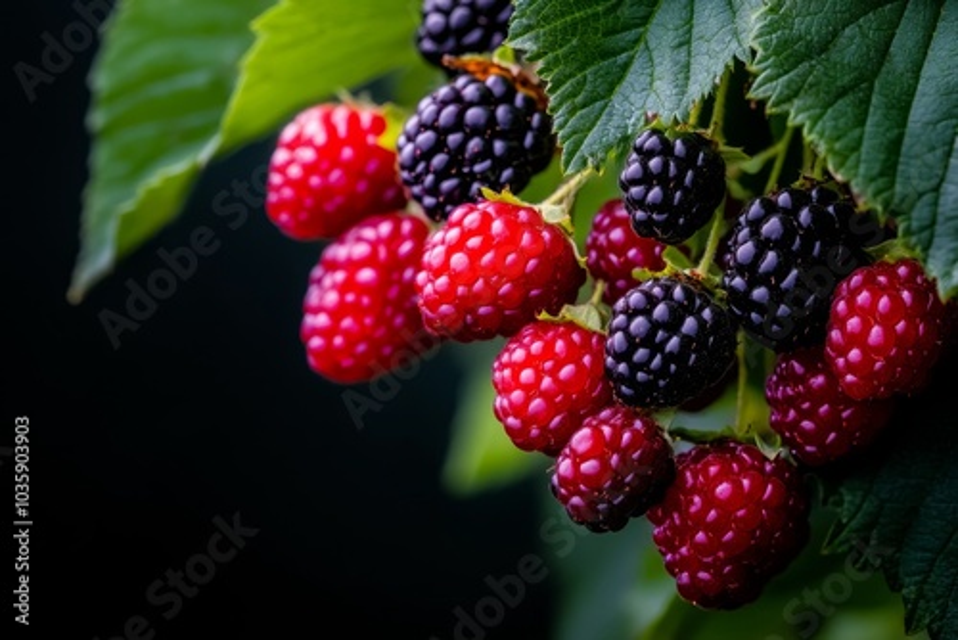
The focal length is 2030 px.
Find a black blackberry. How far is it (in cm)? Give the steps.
Pixel: (792, 263)
Opposite edges: (755, 338), (828, 188)
Apparent size = √((828 - 755)² + (338 - 188)²) = 167 px
True size ≈ 2.0 cm
Depth = focal length · true size / apparent size = 2030 · 2.0 / 167 = 24.3 cm
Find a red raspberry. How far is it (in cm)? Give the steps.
Pixel: (366, 299)
Opposite edges: (340, 382), (393, 211)
Apparent size = √((393 - 340)² + (382 - 211)²) = 179 px
True size ≈ 2.7 cm
Depth = focal length · true size / apparent size = 2030 · 2.7 / 179 = 30.6 cm
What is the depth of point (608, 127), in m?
0.25
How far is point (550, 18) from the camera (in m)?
0.25
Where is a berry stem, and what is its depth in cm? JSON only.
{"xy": [711, 240], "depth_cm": 26.0}
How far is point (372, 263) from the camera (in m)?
0.30
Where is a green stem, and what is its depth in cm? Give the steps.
Pixel: (740, 384)
Opposite edges: (740, 330), (740, 434)
Apparent size = 434 - 330 = 104 px
True size ≈ 1.4 cm
Depth = focal length · true size / apparent size = 2030 · 1.4 / 104 = 27.3 cm
